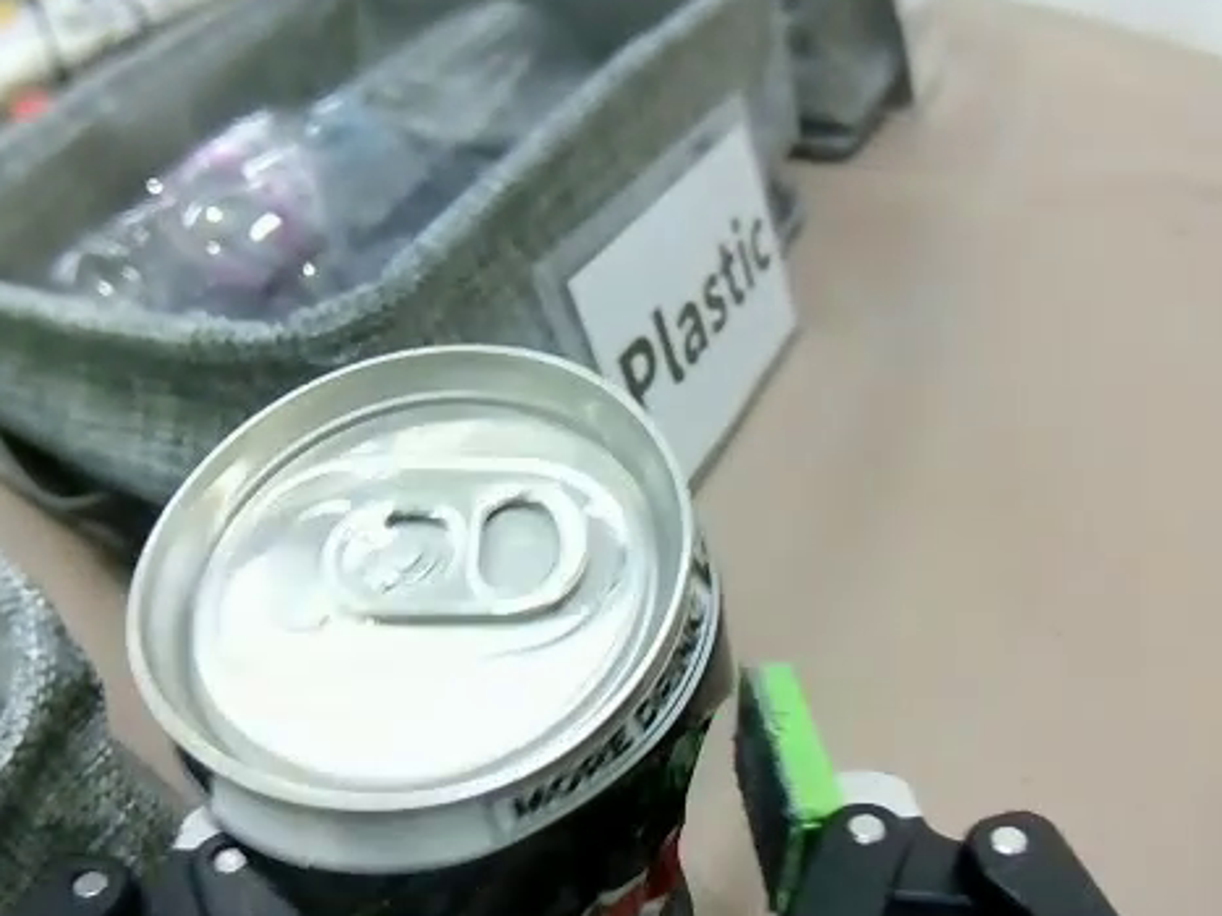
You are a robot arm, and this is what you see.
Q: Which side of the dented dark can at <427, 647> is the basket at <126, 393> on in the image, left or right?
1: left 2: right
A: 1
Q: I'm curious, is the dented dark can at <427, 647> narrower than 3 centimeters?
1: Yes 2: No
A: 2
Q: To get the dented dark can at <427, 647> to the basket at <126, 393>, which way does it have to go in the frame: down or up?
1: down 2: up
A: 2
